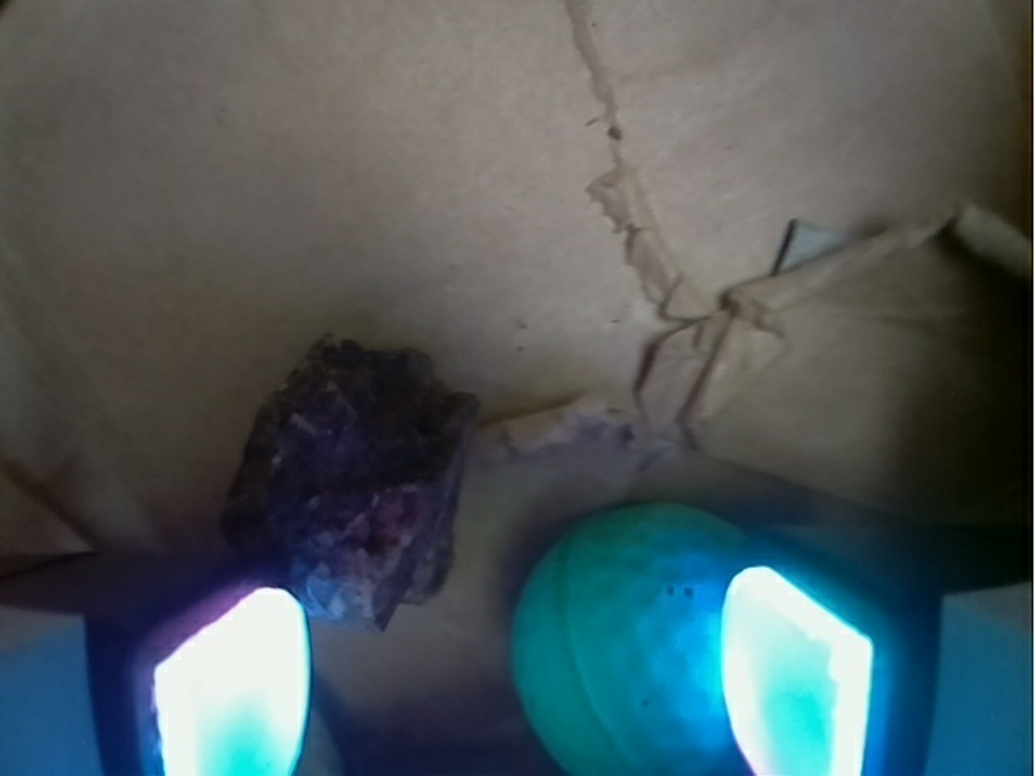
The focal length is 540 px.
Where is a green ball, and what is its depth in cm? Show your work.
Position in the image: (620, 610)
Edge pixels: (513, 638), (720, 641)
Apparent span = √((720 - 513)² + (641 - 638)²) = 207 px
Real span ≈ 3.1 cm
Distance from the camera = focal length × real span / apparent span = 540 × 3.1 / 207 = 8.1 cm
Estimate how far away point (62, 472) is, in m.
0.085
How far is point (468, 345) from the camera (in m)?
0.083
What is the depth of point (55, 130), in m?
0.069
